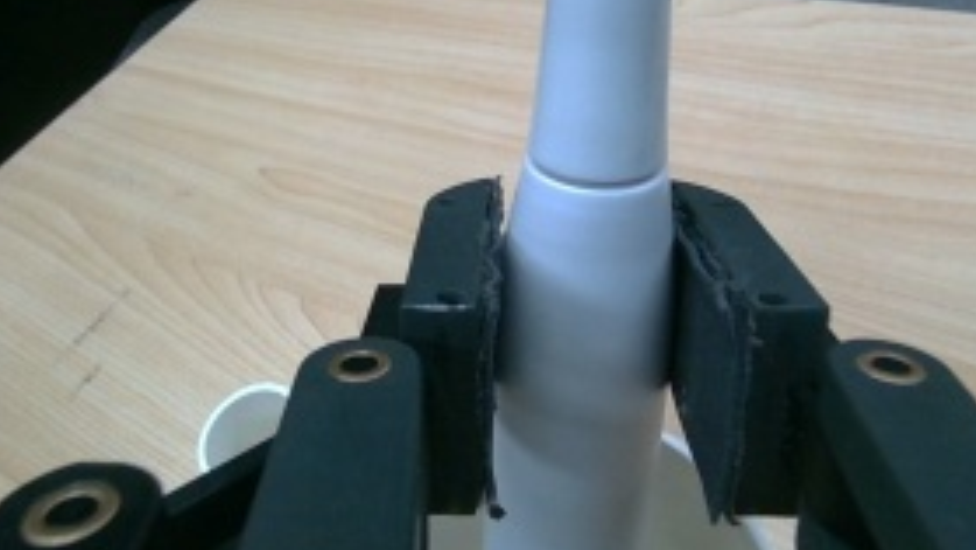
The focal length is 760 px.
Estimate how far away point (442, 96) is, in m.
0.371
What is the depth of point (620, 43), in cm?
8.1
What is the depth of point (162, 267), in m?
0.329
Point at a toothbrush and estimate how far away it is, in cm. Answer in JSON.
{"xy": [585, 250], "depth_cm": 8.6}
